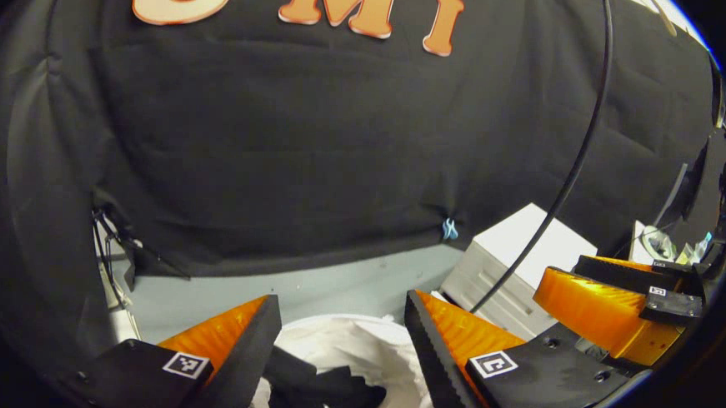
Q1. Tell me the distance from the viewpoint to the spot at 465,105. (Unit: centimetres) Roughly is fine. Don't use digits.
A1. seventy-nine centimetres

Q2. How far off is the spot at 198,245 from the spot at 226,149 (centimetres)? Roughly is fine. Don't use digits.
A2. forty-three centimetres

Q3. Please give distance of the spot at 254,340 from the spot at 465,105. (Unit: centimetres) Roughly is fine. Don't use digits.
A3. ninety-one centimetres

